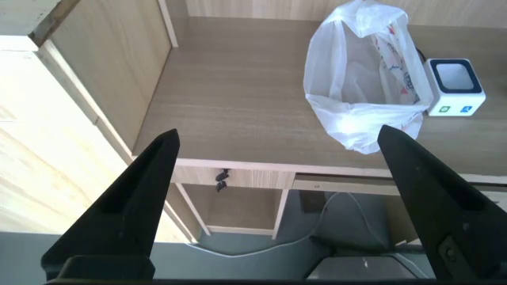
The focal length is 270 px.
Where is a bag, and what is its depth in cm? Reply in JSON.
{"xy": [367, 84], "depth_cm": 58.1}
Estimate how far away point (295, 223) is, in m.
1.115
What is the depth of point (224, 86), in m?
0.589
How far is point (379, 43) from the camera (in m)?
0.571
